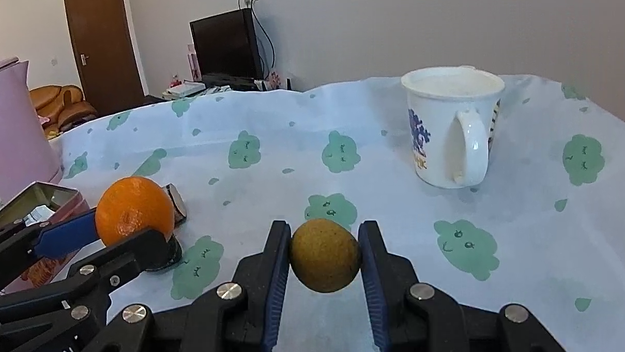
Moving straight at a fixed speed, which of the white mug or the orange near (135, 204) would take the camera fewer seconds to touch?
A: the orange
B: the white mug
A
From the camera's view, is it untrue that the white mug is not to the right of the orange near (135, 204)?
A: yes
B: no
A
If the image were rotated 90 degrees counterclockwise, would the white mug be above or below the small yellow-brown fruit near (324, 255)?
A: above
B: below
A
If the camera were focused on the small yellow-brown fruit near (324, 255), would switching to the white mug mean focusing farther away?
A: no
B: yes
B
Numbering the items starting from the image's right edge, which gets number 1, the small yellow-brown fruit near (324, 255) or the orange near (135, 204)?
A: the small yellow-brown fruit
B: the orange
A
